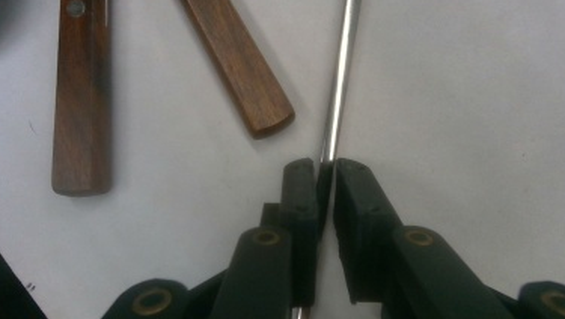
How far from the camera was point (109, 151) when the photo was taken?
115mm

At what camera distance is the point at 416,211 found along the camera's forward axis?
0.11 meters

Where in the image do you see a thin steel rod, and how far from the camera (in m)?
[341, 72], 0.113 m

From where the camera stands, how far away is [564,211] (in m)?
0.10

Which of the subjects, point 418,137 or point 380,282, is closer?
point 380,282

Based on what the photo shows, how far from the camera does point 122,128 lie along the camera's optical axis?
0.12 m

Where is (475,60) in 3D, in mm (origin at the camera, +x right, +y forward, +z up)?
(66, 110, 34)

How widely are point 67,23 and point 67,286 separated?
0.09 metres

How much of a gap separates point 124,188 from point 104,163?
11mm

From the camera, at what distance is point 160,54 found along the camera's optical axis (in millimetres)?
118

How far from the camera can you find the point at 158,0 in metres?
0.12

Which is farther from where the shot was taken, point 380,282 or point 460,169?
point 460,169

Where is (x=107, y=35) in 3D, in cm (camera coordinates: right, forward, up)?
(-6.0, 11.5, 4.3)

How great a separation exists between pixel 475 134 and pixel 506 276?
0.05 metres

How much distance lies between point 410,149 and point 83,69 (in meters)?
0.11

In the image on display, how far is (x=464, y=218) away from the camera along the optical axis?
10.8 cm

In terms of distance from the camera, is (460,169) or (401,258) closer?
(401,258)

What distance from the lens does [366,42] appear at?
113 mm
